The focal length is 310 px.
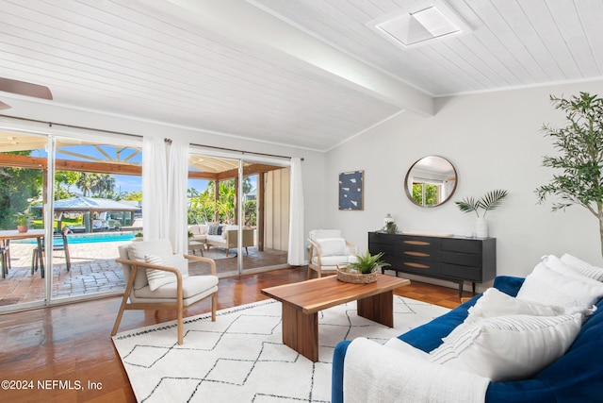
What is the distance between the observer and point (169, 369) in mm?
2277

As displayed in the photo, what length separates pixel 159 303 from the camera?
2.88 metres

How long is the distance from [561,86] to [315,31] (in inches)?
120

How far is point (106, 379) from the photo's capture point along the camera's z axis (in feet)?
7.15

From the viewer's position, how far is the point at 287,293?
107 inches

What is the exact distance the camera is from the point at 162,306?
2.85m

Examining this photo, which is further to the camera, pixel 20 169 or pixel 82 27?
pixel 20 169

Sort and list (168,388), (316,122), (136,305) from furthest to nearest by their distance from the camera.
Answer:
(316,122), (136,305), (168,388)

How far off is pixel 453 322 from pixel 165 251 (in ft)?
9.06

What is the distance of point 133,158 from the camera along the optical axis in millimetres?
4469

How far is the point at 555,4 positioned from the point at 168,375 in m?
3.85

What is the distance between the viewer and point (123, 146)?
4.39 metres

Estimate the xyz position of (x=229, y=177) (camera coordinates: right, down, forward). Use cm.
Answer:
(-127, -42, 553)

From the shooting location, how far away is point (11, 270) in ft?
12.0

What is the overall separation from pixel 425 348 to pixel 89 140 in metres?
4.41

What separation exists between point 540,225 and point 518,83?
1764 mm

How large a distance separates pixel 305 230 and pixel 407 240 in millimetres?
2227

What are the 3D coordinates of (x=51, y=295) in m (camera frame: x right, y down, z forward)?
(-3.01, 1.13, 3.76)

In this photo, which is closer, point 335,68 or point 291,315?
point 291,315

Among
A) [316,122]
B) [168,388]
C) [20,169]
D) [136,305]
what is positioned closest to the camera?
[168,388]

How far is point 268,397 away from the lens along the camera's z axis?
1.95m

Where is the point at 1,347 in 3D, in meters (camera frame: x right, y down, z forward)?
(-2.52, 1.23, 2.63)
